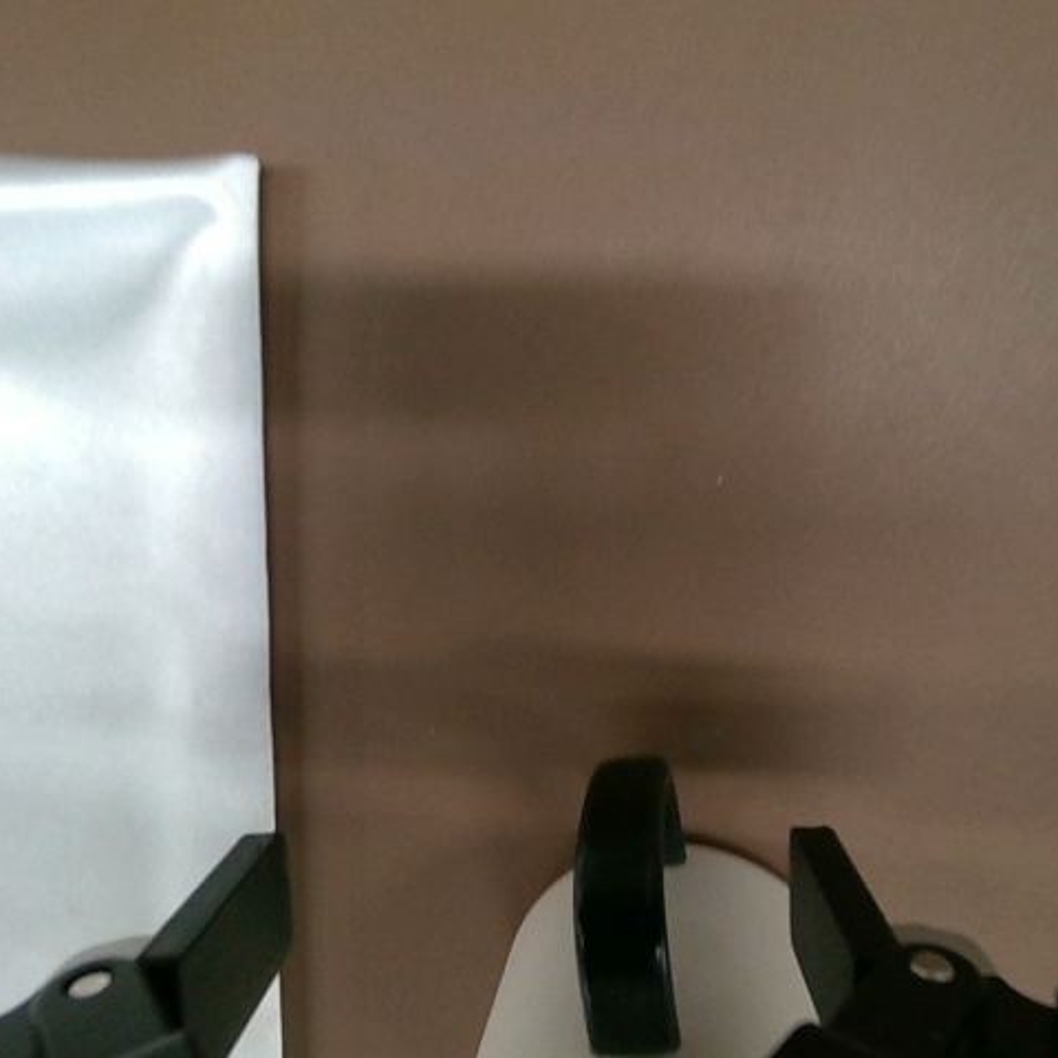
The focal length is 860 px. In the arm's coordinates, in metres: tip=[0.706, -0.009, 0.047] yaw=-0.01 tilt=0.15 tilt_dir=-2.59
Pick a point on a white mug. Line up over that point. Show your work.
White mug: at (624, 948)
Spot straight below the gripper: (583, 716)
Offset right in the image: about 0.017 m
Offset up in the image: about -0.009 m
Image right, in the arm's axes = (cos(yaw), sin(yaw)) = (cos(-0.01), sin(-0.01)) = (1.000, -0.010)
Image up, in the arm's axes = (-sin(yaw), cos(yaw)) = (0.010, 1.000)
Move = offset right * image right + offset up * image up = 0.017 * (1.000, -0.010) + (-0.009) * (0.010, 1.000) = (0.017, -0.009) m
Target = tip + move = (0.706, -0.009) + (0.017, -0.009) = (0.723, -0.018) m
Distance to move = sqrt(0.017^2 + (-0.009)^2) = 0.019 m
Lined up to begin with (within 0.02 m)? 0.019 < 0.02, so yes
